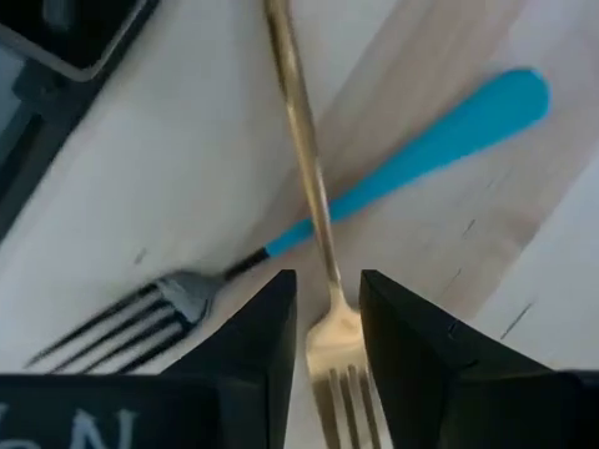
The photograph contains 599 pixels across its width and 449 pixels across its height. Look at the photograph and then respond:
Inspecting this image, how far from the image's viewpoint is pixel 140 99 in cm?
13.0

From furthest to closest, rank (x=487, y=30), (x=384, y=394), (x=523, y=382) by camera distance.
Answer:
(x=487, y=30) > (x=384, y=394) > (x=523, y=382)

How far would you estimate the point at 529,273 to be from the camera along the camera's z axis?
0.410ft

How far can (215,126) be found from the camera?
12.9 centimetres

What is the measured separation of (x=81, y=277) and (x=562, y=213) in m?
0.15

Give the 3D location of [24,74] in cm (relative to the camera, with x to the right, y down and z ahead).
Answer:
(-8.7, -4.8, 12.7)

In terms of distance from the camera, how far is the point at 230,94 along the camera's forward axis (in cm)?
12.8

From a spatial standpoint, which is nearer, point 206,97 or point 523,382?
point 523,382

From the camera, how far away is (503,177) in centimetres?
12.4

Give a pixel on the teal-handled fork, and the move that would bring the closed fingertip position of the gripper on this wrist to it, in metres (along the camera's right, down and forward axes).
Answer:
(449,125), offset (0.035, -0.048, 0.013)

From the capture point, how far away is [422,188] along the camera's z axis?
0.13 meters

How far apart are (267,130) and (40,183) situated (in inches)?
3.05

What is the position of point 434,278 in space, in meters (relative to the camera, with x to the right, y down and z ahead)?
(0.042, 0.017, 0.127)

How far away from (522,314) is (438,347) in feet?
0.24

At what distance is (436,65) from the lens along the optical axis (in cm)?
12.4

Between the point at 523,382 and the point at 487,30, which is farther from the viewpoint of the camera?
the point at 487,30

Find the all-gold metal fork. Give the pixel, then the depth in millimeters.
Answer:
(303, 149), 126 millimeters

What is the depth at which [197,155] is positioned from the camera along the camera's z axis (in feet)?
0.43
